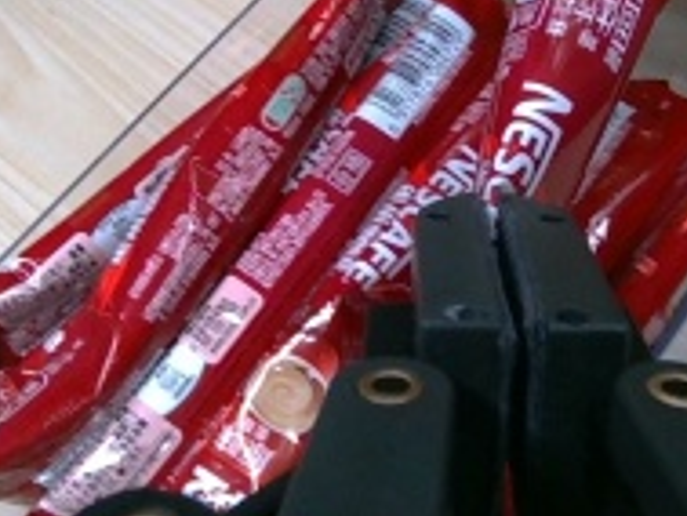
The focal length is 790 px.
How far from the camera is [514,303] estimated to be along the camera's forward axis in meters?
0.086

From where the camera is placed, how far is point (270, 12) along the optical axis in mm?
292

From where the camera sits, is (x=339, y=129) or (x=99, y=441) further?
(x=339, y=129)

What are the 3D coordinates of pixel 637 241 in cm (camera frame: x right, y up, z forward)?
(5.6, 0.3, 14.5)

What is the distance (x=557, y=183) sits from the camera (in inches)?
4.67

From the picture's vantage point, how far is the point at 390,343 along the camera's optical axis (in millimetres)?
87

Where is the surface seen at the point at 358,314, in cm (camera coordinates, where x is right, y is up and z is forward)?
(0.3, -1.1, 15.5)

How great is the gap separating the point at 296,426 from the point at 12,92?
0.672 ft

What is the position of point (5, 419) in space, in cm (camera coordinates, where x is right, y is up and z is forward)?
(-6.1, -2.9, 15.3)

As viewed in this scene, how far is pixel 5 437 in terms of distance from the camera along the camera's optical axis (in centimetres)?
15.1

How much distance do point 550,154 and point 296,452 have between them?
0.074m

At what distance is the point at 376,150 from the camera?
0.556ft

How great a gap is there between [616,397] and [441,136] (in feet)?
0.364

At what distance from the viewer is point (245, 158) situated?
169mm

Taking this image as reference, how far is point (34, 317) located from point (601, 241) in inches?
4.66

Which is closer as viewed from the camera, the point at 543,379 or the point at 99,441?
the point at 543,379

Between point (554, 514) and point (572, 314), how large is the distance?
0.064 feet

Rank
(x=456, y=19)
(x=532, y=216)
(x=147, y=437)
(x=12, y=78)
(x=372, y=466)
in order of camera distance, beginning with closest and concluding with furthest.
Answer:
(x=372, y=466), (x=532, y=216), (x=147, y=437), (x=456, y=19), (x=12, y=78)

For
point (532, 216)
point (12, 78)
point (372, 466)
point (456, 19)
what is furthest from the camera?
point (12, 78)

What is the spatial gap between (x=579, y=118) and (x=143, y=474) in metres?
0.104

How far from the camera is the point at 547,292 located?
0.080 m

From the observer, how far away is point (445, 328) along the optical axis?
0.076m
